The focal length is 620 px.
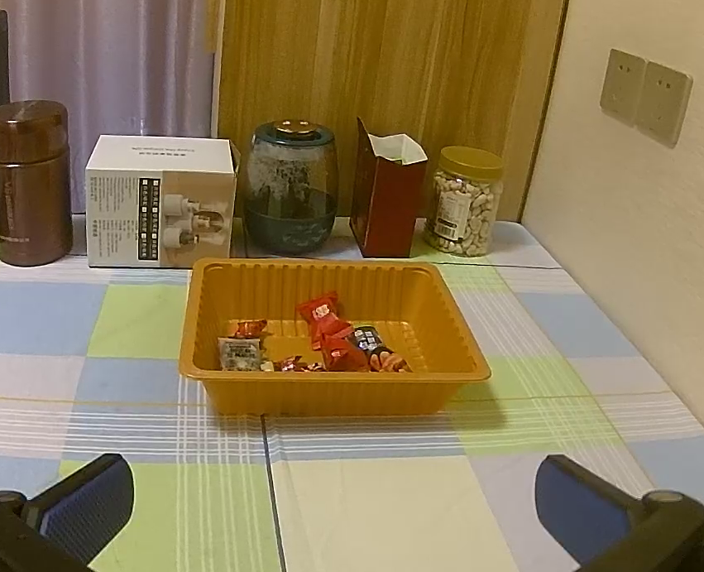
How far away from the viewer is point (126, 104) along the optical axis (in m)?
1.570

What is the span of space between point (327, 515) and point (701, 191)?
0.532m

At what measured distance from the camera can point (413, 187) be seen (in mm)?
803

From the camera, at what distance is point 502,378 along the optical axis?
2.118 feet

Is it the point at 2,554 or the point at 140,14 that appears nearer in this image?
the point at 2,554

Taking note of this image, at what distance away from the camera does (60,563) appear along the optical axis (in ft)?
0.231

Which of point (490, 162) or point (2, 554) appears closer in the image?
point (2, 554)

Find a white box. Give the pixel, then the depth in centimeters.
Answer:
(160,201), 71.8 centimeters

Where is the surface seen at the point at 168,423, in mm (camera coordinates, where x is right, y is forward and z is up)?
(-165, 529, -122)

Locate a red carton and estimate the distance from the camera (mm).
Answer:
(387, 201), 809 mm

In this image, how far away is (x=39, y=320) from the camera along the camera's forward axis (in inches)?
24.72

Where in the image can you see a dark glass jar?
(291, 190)

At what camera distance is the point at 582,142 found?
85.3 centimetres

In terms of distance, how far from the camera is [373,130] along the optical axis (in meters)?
0.902

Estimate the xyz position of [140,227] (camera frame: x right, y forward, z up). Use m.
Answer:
(-0.259, 0.728, 0.074)

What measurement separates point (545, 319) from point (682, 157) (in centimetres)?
26.9

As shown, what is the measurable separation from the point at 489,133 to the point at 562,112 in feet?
0.403

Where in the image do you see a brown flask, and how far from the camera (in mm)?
(29, 187), 677 mm

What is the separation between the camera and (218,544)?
1.392ft

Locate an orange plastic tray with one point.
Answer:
(218, 305)

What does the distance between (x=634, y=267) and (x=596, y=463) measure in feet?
1.013

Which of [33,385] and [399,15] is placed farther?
[399,15]
